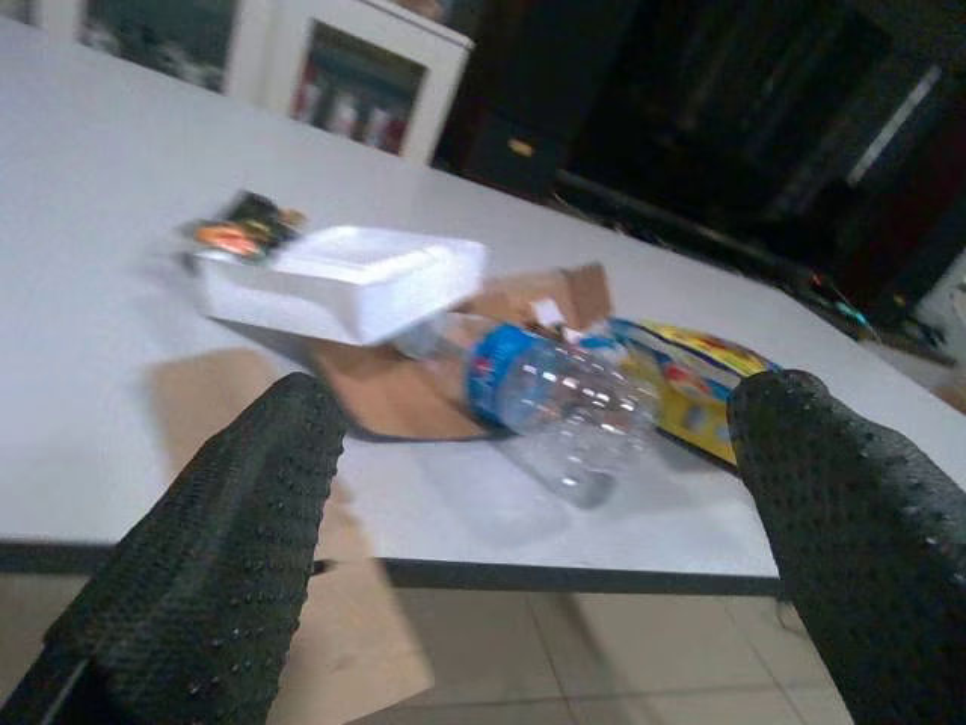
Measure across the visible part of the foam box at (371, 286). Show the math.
Real size ~ 15.6 cm
Edge pixels: (198, 274), (472, 294)
Size in pixels = sqrt((472 - 198)**2 + (294 - 274)**2) = 275 px
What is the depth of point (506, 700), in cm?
91.2
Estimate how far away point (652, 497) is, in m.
0.330
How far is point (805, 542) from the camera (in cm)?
7.8
